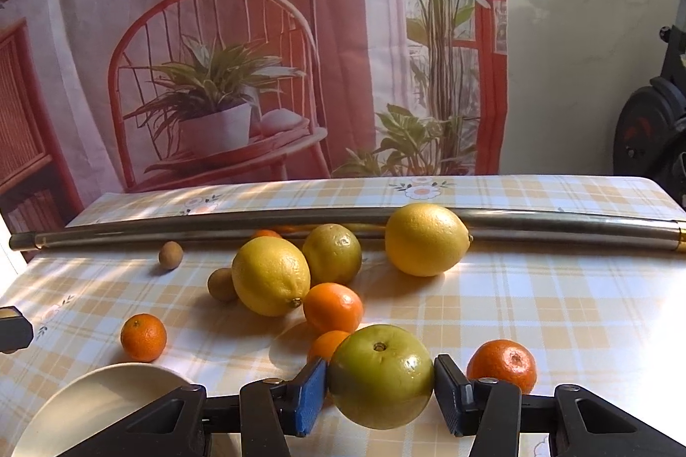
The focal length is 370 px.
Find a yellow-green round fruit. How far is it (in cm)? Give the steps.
Position in the image: (268, 269)
Endpoints: (270, 237), (270, 316)
Span in the image = 316 − 237 = 79 px
Real span ≈ 5.6 cm
Distance = focal length × real span ÷ span in the image = 370 × 5.6 ÷ 79 = 26.2 cm
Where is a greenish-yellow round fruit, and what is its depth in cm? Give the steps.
Position in the image: (379, 370)
Endpoints: (331, 358), (430, 395)
Span in the image = √((430 − 331)² + (395 − 358)²) = 106 px
Real span ≈ 3.9 cm
Distance = focal length × real span ÷ span in the image = 370 × 3.9 ÷ 106 = 13.6 cm
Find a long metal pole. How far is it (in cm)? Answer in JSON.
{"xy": [488, 224], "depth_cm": 30.2}
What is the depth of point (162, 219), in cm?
35.6
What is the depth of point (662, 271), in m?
0.266
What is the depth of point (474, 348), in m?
0.233
